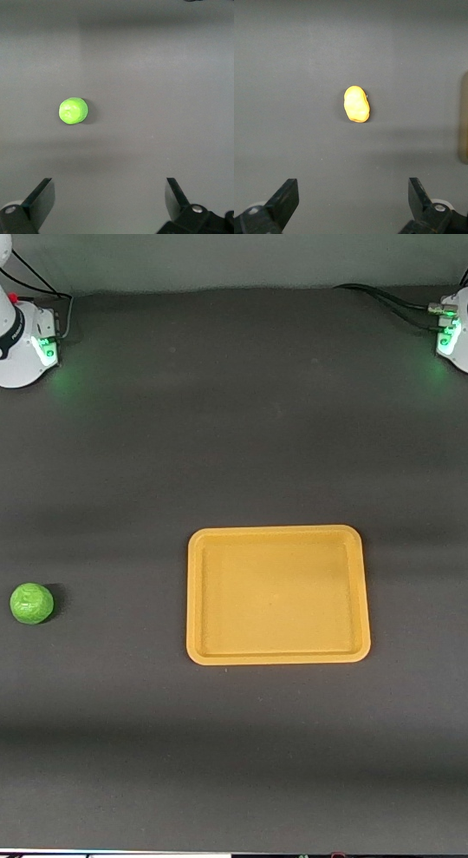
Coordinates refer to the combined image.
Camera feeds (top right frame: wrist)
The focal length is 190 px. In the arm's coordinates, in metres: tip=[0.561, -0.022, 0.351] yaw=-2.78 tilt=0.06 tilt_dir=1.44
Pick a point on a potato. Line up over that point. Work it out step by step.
Potato: pixel (357, 103)
Where the gripper would land: (365, 123)
Error right in the image ≈ -0.018 m
Error up in the image ≈ 0.057 m
Image right, in the arm's axes = (cos(yaw), sin(yaw)) = (cos(-2.78), sin(-2.78)) = (-0.935, -0.354)
Image up, in the arm's axes = (-sin(yaw), cos(yaw)) = (0.354, -0.935)
Move = error right × image right + error up × image up = -0.018 × (-0.935, -0.354) + 0.057 × (0.354, -0.935) = (0.037, -0.047) m
Goal = tip + move = (0.561, -0.022) + (0.037, -0.047) = (0.598, -0.069) m
Distance to move = √(0.037² + (-0.047)²) = 0.060 m
Already lined up (within 0.02 m)? 0.060 ≥ 0.02, so no
